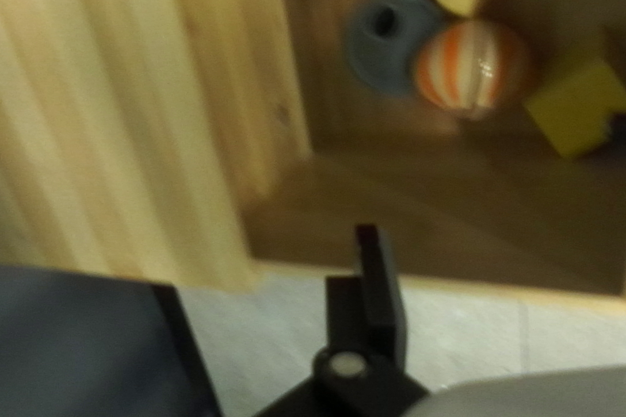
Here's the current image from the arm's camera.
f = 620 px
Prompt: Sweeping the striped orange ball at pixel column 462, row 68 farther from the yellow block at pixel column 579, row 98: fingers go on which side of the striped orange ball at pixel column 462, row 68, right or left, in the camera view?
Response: right

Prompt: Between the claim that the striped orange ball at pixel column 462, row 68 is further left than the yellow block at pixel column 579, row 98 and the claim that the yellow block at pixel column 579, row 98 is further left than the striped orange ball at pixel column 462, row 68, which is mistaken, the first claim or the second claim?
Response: the second claim

